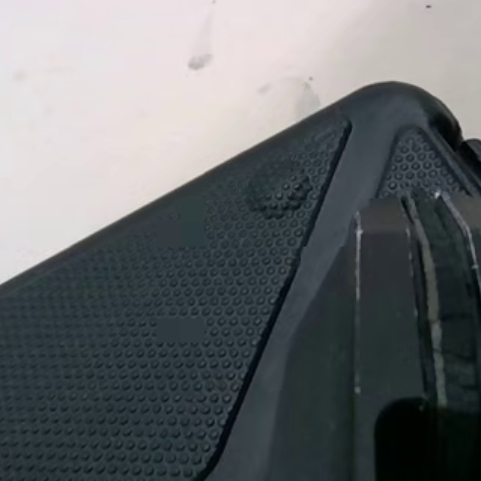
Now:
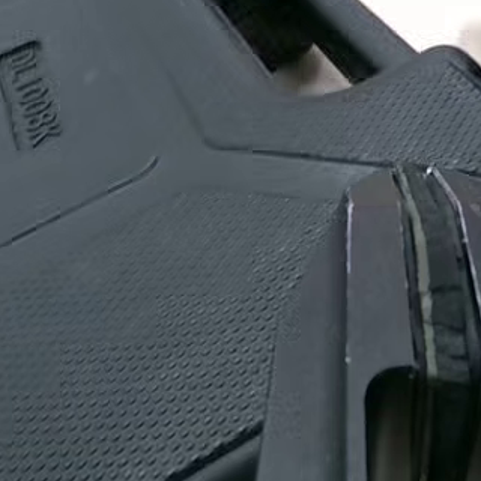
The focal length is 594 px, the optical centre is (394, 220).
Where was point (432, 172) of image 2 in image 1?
on the gripper
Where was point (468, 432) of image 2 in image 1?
on the gripper
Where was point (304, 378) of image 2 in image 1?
on the gripper
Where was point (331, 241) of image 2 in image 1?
on the gripper
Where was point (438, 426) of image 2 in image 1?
on the gripper
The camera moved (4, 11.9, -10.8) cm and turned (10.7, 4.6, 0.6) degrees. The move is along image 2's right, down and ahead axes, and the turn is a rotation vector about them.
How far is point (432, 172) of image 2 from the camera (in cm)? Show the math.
Match in image 1: it moves with the camera, so can't triangulate
Depth ≈ 9.1 cm
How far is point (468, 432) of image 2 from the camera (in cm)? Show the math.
Match in image 1: it moves with the camera, so can't triangulate
Depth ≈ 6.1 cm
